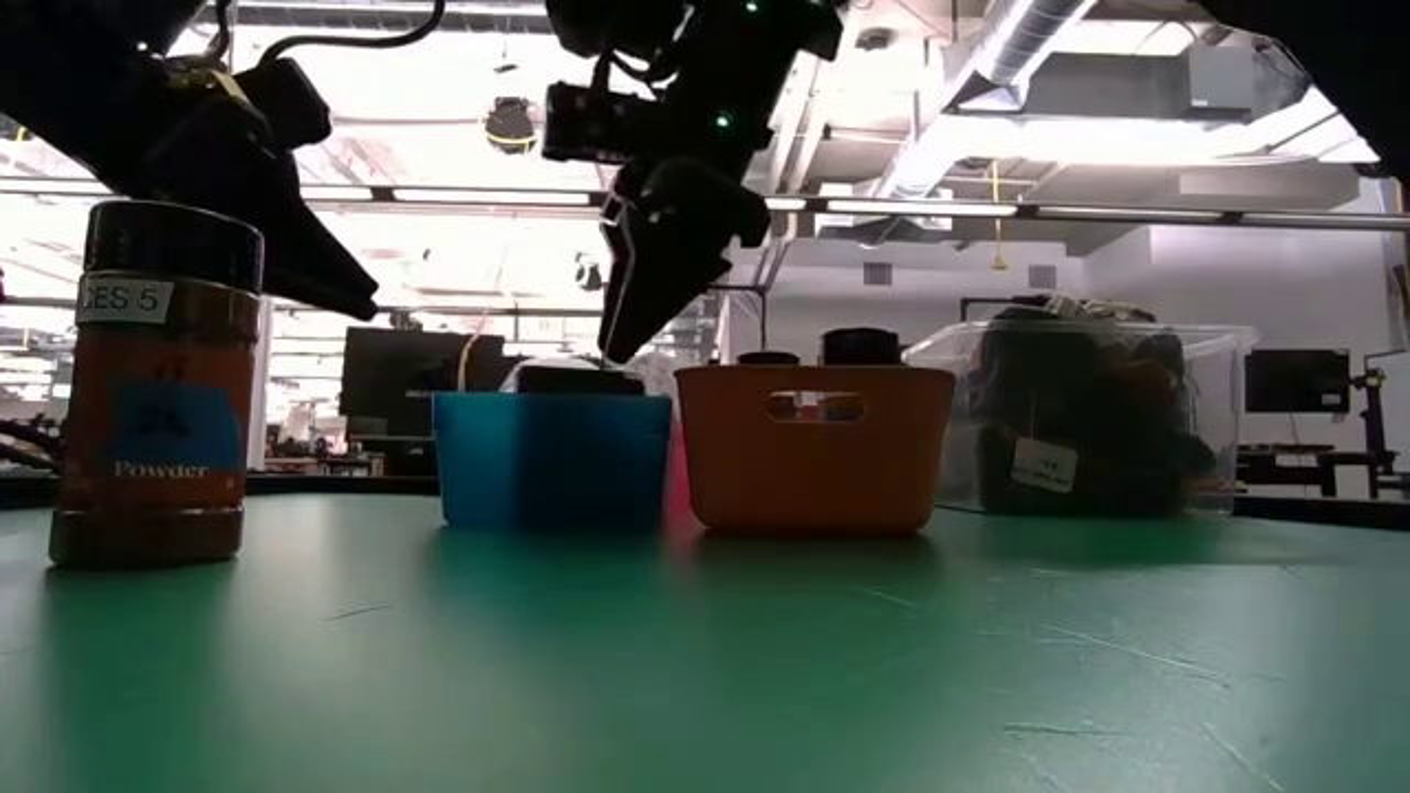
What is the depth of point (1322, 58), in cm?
39.2
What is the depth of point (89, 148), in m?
0.355
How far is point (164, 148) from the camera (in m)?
0.310
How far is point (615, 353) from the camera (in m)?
0.376
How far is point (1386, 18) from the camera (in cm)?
36.8
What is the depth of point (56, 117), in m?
0.353
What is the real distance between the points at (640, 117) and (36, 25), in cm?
29.5
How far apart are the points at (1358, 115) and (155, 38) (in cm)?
64.4
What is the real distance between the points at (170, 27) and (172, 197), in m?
0.132
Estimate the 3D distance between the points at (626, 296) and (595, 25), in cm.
15.4
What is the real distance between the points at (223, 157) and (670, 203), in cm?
20.1
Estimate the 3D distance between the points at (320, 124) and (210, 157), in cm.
13.2
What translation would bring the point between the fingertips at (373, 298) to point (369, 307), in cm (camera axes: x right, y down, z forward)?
-1.4, 0.2, 2.5
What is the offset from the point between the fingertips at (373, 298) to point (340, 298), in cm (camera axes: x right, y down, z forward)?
-2.9, -0.3, 1.9
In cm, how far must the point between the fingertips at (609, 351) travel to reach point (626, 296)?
5.0
